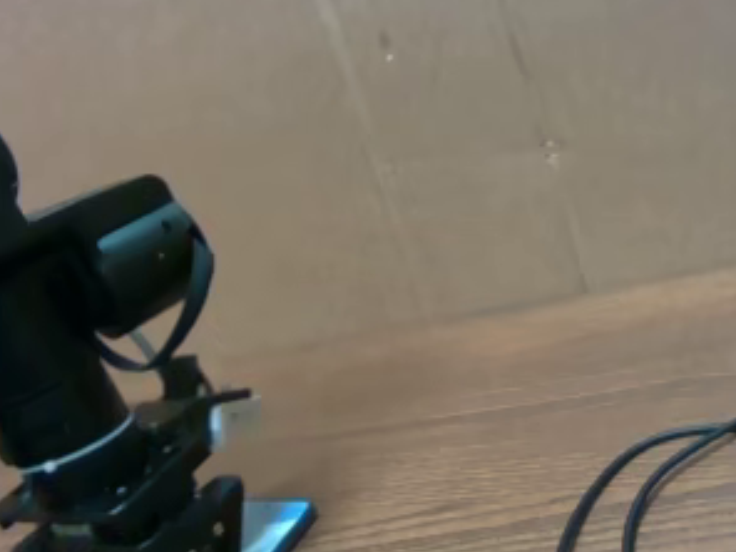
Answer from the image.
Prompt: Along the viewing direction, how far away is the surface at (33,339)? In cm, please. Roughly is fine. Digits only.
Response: 37

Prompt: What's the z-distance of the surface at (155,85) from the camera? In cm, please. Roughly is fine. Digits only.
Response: 74

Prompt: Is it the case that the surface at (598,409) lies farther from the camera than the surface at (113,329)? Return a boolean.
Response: true

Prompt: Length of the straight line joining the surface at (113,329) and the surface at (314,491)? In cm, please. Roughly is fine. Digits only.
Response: 18

